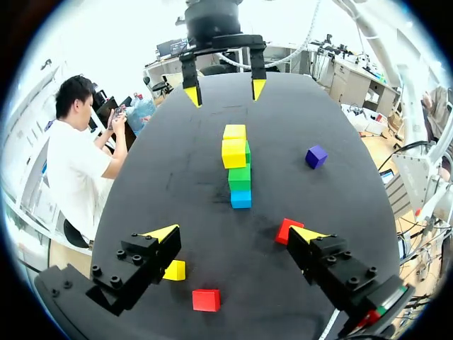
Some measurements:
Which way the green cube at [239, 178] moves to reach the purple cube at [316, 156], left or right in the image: right.
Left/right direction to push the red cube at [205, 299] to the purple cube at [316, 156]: right.
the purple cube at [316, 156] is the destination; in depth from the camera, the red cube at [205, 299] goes farther
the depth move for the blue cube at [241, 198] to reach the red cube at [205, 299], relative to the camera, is closer
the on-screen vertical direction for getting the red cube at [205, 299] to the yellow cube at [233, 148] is up
